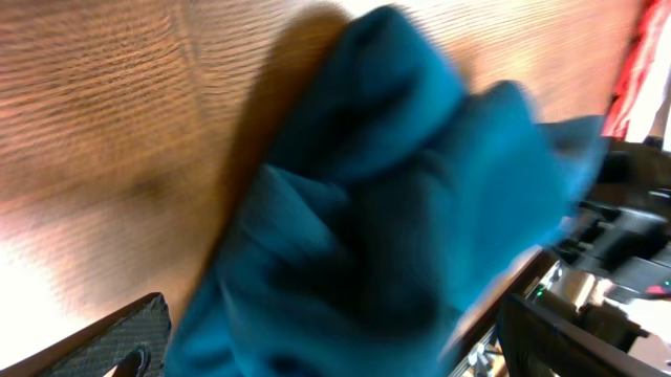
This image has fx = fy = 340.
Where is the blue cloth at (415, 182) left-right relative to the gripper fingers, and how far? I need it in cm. Roughly 2.9 centimetres to the right for the blue cloth.
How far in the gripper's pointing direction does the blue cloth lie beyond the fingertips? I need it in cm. 3.8 centimetres from the fingertips.
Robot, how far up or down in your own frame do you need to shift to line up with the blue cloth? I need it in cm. Estimate: 2.2 centimetres up.
